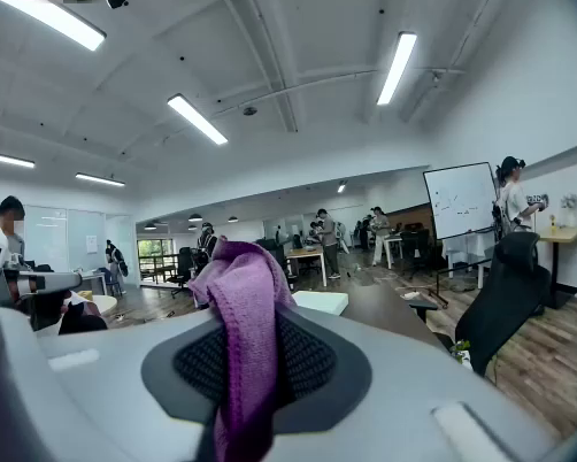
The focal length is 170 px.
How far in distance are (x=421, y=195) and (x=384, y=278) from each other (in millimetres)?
2189

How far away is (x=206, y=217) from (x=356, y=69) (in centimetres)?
569.9

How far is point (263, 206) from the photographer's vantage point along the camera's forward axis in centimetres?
560.4

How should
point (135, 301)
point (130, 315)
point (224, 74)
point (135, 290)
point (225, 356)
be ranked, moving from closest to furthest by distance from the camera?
point (225, 356) → point (224, 74) → point (130, 315) → point (135, 301) → point (135, 290)

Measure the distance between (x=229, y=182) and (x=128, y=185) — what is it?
385.9cm

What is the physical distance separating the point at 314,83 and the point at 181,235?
224.19 inches

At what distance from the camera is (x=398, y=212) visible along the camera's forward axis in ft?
15.803

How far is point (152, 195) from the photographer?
4251mm

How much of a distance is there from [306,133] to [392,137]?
184.7 centimetres

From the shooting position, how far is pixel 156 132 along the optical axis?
9.063 ft

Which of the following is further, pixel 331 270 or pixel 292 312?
pixel 331 270

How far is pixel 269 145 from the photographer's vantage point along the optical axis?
3.616 meters

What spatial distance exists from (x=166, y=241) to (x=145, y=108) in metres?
4.222

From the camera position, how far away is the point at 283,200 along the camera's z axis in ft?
18.258

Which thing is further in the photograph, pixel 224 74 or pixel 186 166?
pixel 186 166

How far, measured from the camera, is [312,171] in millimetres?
3487

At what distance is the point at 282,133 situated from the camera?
11.674ft

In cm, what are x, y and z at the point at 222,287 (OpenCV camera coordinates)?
(-3.7, 3.3, 9.1)

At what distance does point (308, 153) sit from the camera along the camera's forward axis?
137.26 inches

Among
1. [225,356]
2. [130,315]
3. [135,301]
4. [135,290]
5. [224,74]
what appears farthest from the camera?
[135,290]

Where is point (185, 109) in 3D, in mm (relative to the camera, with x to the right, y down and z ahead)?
(-1204, -1469, 1581)

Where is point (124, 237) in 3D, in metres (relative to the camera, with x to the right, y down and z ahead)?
(-5.126, 0.288, 4.074)

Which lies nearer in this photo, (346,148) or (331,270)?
(346,148)
